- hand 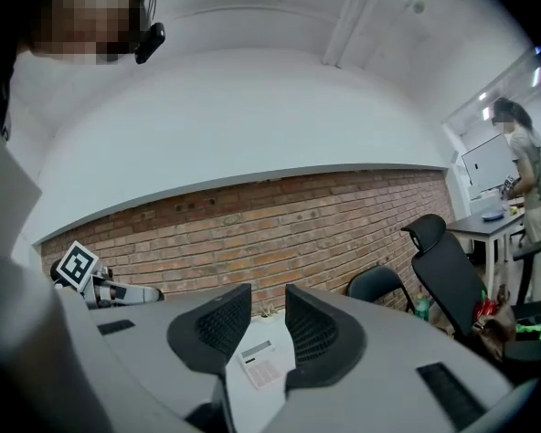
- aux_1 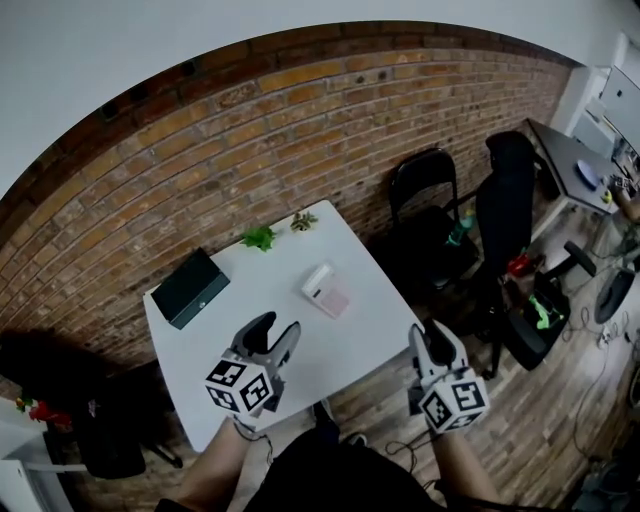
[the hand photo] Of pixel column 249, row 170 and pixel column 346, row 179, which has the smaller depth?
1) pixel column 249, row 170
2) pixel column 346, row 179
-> 1
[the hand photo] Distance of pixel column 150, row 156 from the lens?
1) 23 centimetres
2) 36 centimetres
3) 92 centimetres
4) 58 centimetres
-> 4
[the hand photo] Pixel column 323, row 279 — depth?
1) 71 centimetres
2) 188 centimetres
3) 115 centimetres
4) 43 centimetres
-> 1
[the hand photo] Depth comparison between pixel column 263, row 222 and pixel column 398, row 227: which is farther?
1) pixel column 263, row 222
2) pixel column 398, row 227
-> 2
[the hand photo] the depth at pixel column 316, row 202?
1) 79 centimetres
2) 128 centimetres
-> 1
